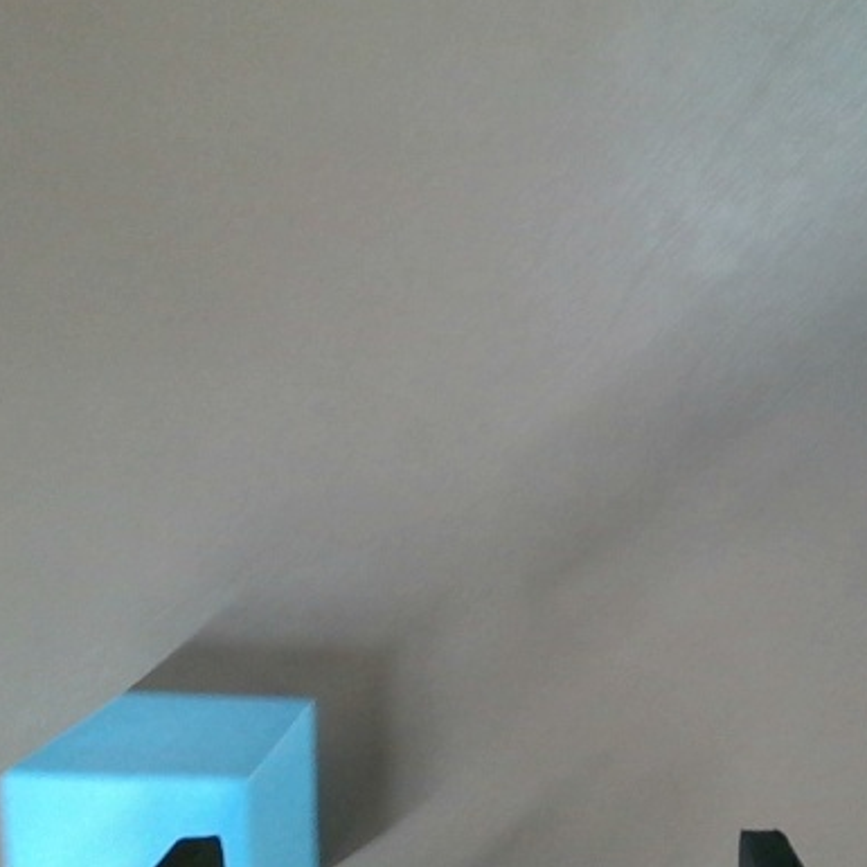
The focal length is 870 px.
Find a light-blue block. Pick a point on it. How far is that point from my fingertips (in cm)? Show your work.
Where the fingertips would meet: at (483, 850), depth ~ 16.4 cm
Light-blue block: at (158, 771), depth ~ 21.4 cm
Forward = object depth - fingertip depth = 21.4 - 16.4 = 5.0 cm
Right of the fingertips ~ -8.4 cm
Down from the fingertips ~ -0.1 cm
Total distance = sqrt(forward**2 + right**2 + down**2) = sqrt(5.0**2 + (-8.4)**2 + (-0.1)**2) = 9.8 cm
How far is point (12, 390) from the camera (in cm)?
25.8
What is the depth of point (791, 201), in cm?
24.4
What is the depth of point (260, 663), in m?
0.266
